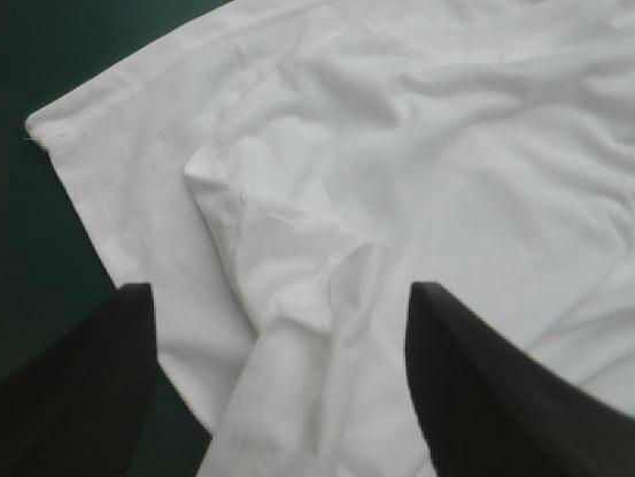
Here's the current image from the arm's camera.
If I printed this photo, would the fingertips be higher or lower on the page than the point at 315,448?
higher
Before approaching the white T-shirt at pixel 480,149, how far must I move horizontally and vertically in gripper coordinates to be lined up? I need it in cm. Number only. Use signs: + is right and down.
+11.6, +3.2
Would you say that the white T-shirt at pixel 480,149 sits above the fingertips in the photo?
yes
